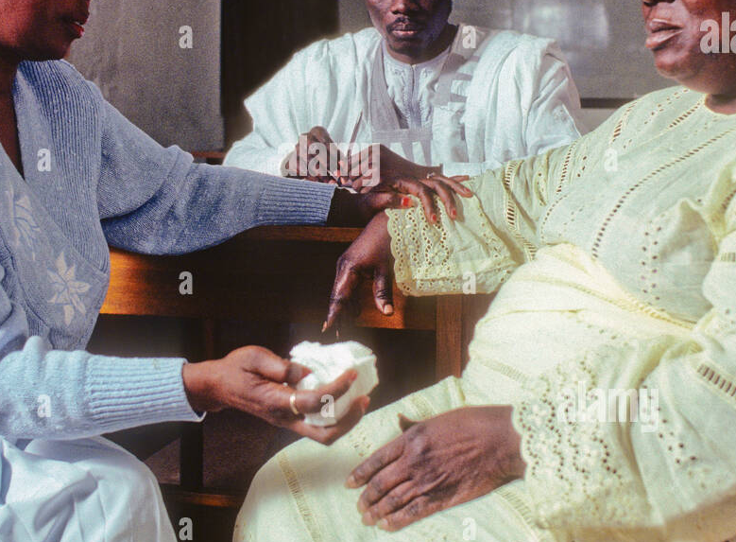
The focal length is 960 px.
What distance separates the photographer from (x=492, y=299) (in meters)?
1.83

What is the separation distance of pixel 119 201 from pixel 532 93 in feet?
3.22

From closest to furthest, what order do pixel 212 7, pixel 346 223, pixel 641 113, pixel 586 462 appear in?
1. pixel 586 462
2. pixel 641 113
3. pixel 346 223
4. pixel 212 7

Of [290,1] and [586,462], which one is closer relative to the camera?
[586,462]

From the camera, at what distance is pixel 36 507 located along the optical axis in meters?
1.47

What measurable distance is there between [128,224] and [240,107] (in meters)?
0.61

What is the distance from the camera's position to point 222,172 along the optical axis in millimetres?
2003

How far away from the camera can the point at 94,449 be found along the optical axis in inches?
61.2

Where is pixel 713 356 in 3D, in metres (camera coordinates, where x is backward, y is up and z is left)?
(-1.33, -0.11, -0.47)

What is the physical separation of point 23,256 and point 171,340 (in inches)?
19.8

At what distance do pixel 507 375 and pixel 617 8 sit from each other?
94 cm

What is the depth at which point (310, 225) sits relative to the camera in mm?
1970

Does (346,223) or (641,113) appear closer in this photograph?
(641,113)

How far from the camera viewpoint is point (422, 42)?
2.22 metres

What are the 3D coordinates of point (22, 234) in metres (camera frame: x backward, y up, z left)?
(-1.53, 0.06, 0.56)

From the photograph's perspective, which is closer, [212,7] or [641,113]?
[641,113]

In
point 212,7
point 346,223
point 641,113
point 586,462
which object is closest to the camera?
point 586,462

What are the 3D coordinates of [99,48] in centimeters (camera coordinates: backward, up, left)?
(-211, 50, 60)

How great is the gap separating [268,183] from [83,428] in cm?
73

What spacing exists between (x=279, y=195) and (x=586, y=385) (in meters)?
0.86

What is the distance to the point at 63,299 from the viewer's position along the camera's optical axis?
1.63 m

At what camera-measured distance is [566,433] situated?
4.48 feet

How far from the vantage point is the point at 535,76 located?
2.25 m
